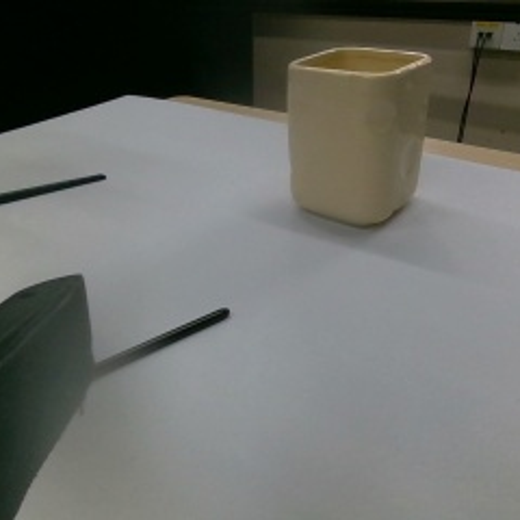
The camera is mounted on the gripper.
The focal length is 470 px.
Q1. How broad is the cream square-sided ceramic cup located at column 358, row 89 (mm)? Format: JSON
A1. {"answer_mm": 97}

Q2. How far off is the cream square-sided ceramic cup located at column 358, row 89 from whoever took this picture (mm)? Format: JSON
A2. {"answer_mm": 290}

